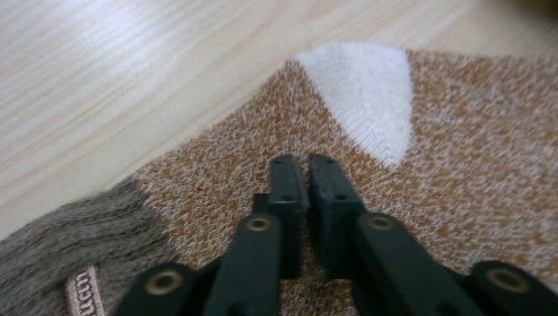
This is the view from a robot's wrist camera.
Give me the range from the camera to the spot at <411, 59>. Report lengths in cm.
Looks like 12.1 centimeters.
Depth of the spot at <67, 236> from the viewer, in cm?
9.6 centimeters, roughly.
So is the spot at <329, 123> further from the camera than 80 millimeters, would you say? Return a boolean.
True
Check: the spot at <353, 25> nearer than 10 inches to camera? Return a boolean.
True
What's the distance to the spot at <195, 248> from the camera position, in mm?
Estimated at 94 millimeters.
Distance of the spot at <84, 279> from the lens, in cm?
The camera is 9.2 centimeters from the spot at <84, 279>.
